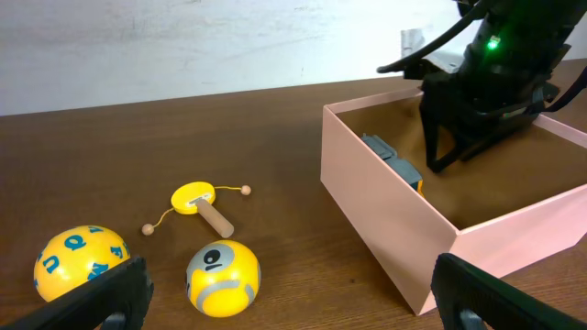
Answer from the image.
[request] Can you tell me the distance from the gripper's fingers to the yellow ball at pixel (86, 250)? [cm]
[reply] 20 centimetres.
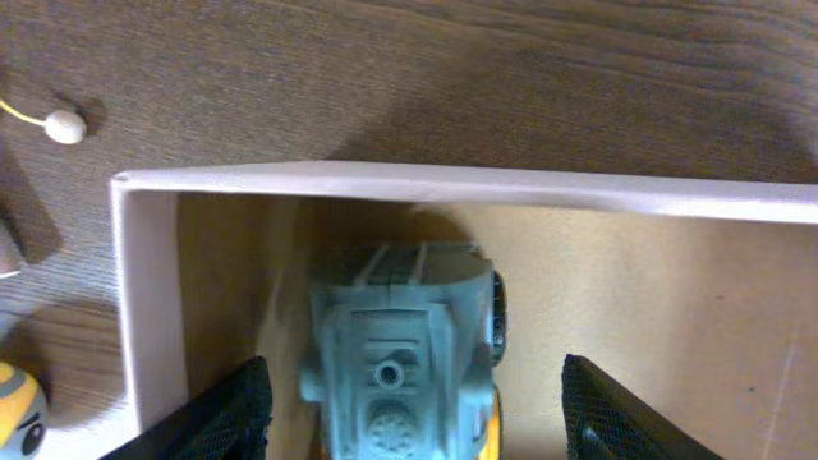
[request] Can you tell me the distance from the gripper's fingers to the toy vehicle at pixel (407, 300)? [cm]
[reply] 2 centimetres.
